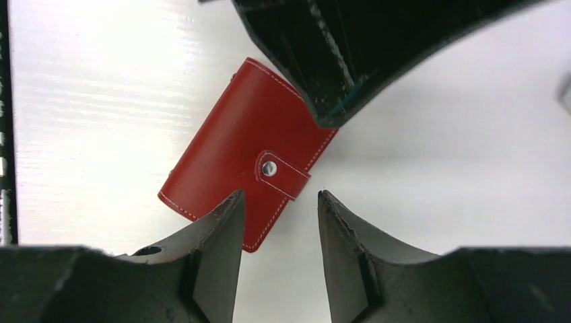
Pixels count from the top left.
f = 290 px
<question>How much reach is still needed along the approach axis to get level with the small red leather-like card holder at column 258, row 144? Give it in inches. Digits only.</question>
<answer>1.6</answer>
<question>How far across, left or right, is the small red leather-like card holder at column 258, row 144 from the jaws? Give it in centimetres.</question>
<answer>1.4 to the left</answer>
